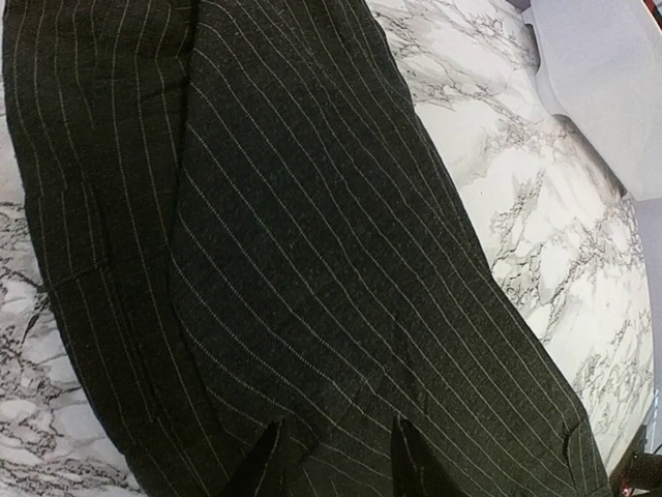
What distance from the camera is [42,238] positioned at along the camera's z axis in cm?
11.0

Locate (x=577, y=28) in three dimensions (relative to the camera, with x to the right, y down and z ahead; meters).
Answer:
(0.274, -0.259, 0.274)

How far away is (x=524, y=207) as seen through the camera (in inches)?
10.72

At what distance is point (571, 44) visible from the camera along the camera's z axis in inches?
11.24

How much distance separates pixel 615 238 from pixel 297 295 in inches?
18.85

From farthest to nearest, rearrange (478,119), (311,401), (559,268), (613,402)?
1. (613,402)
2. (559,268)
3. (478,119)
4. (311,401)

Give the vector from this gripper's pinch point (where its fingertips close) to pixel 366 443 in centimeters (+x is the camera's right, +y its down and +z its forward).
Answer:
(1.4, 4.1, 6.4)

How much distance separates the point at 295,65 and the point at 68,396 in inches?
7.57

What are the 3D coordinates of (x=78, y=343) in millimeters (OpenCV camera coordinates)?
(-104, 35, 111)

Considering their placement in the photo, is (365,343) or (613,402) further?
(613,402)

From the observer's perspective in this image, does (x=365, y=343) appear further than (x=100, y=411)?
Yes

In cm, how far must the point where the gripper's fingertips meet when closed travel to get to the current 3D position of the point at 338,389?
6.1

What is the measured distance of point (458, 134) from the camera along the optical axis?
24.6 cm

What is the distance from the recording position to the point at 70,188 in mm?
116

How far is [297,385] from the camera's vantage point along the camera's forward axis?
14.4cm

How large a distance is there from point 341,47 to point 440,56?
119 mm

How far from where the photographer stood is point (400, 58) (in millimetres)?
233

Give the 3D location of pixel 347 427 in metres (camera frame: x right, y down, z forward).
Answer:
(0.005, 0.082, 0.154)

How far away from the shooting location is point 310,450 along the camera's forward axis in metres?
0.14

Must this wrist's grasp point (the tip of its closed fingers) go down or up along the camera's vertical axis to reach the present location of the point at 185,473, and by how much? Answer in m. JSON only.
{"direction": "down", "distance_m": 0.040}

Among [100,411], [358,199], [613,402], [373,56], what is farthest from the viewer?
[613,402]

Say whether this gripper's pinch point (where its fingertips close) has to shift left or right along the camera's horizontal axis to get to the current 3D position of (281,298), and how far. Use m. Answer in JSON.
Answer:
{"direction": "left", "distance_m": 0.024}

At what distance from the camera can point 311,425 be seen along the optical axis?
14.6 centimetres

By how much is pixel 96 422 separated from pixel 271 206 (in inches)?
4.98

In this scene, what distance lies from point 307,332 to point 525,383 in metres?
0.17

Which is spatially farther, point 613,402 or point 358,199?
point 613,402

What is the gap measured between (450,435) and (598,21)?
422 mm
